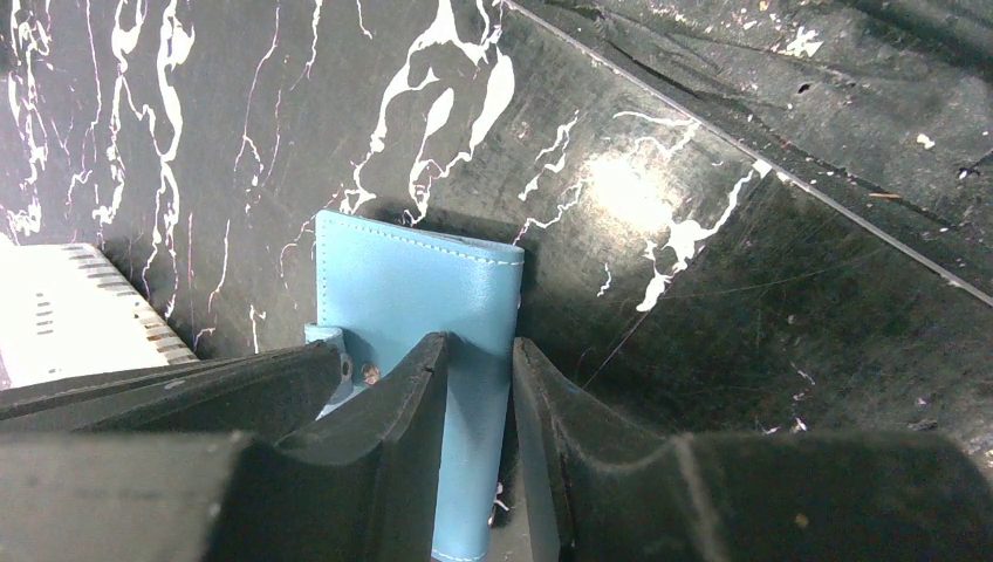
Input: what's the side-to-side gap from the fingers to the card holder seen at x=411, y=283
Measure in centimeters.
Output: left by 2.0 centimeters
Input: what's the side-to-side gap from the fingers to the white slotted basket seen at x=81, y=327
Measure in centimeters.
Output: left by 22.7 centimeters
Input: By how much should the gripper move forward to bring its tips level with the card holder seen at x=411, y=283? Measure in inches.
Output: 0.6 inches
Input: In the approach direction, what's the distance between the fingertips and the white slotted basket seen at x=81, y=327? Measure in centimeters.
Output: 8.0 centimeters
